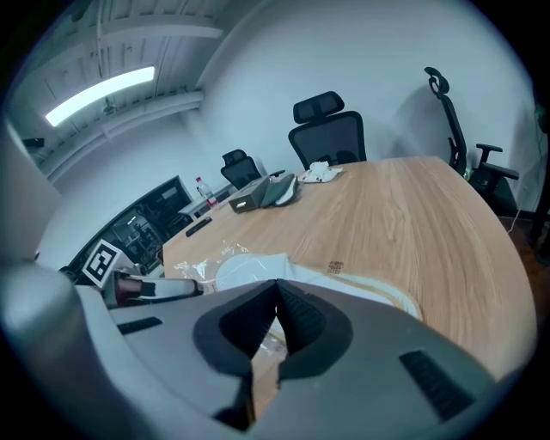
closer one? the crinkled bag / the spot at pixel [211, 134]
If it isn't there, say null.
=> The crinkled bag is the nearer one.
